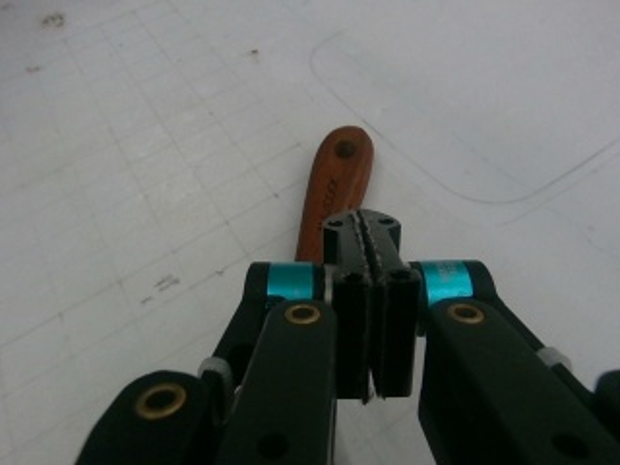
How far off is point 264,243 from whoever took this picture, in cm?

16

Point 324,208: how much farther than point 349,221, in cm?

6

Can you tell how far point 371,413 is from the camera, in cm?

12

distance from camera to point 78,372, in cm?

14

